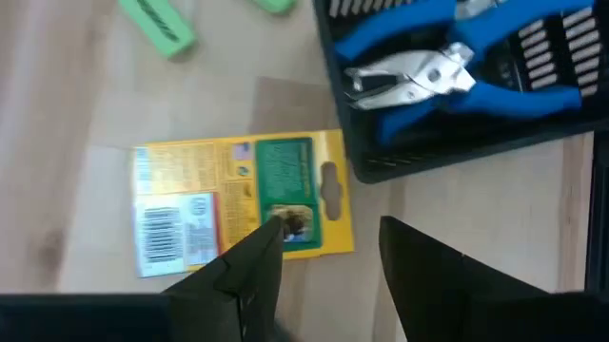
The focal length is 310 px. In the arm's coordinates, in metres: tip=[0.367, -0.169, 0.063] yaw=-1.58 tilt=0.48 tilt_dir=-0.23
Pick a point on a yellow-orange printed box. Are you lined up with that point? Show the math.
Yellow-orange printed box: pixel (239, 203)
Spot straight below the gripper: (309, 221)
Offset right in the image ≈ -0.041 m
Offset up in the image ≈ 0.011 m
Image right, in the arm's axes = (cos(yaw), sin(yaw)) = (cos(-1.58), sin(-1.58)) = (-0.009, -1.000)
Image up, in the arm's axes = (-sin(yaw), cos(yaw)) = (1.000, -0.009)
Move = offset right × image right + offset up × image up = -0.041 × (-0.009, -1.000) + 0.011 × (1.000, -0.009) = (0.011, 0.041) m
Goal = tip + move = (0.367, -0.169) + (0.011, 0.041) = (0.378, -0.128) m
Distance to move = √(0.011² + 0.041²) = 0.042 m
Lined up (within 0.02 m)? 0.042 ≥ 0.02, so no
